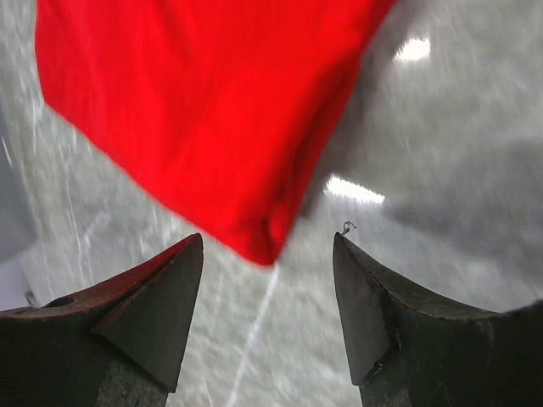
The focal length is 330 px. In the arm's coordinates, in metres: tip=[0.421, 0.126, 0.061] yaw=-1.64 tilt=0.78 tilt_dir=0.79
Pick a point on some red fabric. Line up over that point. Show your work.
Red fabric: at (214, 99)
Spot straight below the gripper: (321, 208)
Gap right in the image ≈ -0.046 m
Gap up in the image ≈ 0.058 m
Image right, in the arm's axes = (cos(yaw), sin(yaw)) = (cos(-1.64), sin(-1.64)) = (-0.069, -0.998)
Image up, in the arm's axes = (-sin(yaw), cos(yaw)) = (0.998, -0.069)
Move = gap right · image right + gap up · image up = -0.046 · (-0.069, -0.998) + 0.058 · (0.998, -0.069) = (0.061, 0.042) m
Target = tip + move = (0.421, 0.126) + (0.061, 0.042) = (0.482, 0.168) m
Distance to move = √(0.061² + 0.042²) = 0.074 m
Lined up before the move (within 0.02 m)? 0.074 ≥ 0.02, so no
